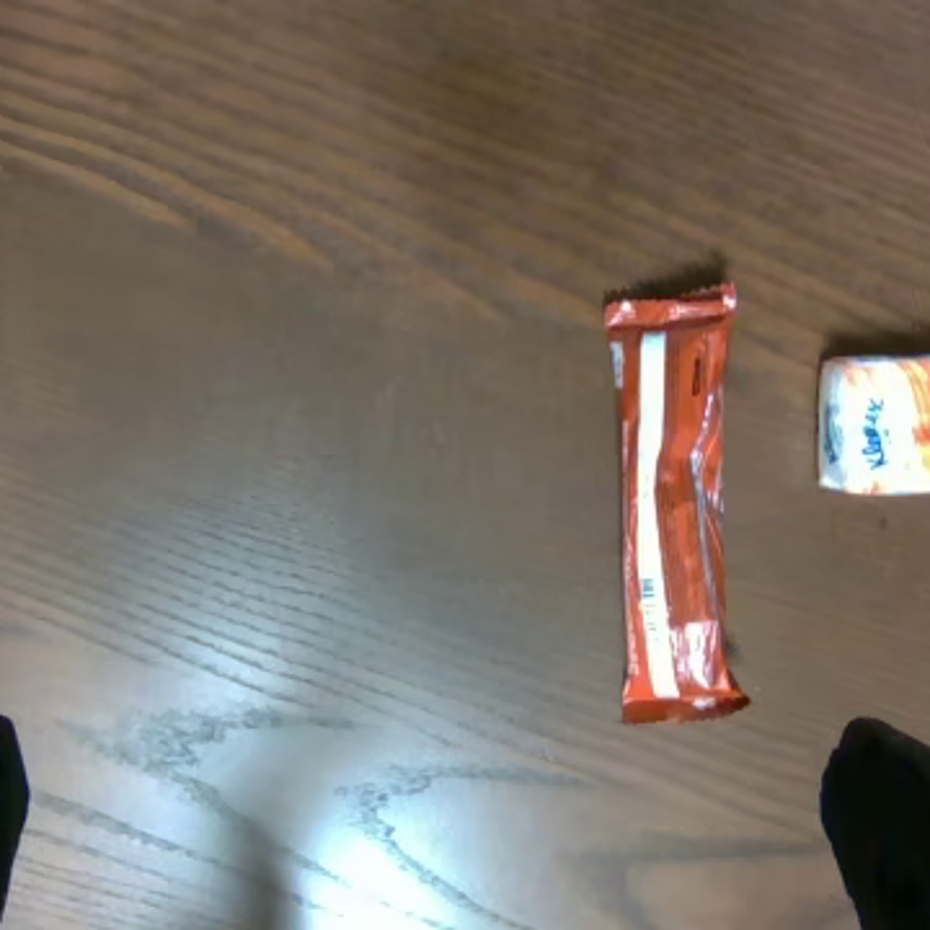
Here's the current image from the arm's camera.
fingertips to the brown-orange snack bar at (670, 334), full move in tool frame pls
0.102 m to the right, 0.030 m down, 0.261 m forward
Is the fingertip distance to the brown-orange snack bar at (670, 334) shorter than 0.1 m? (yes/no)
no
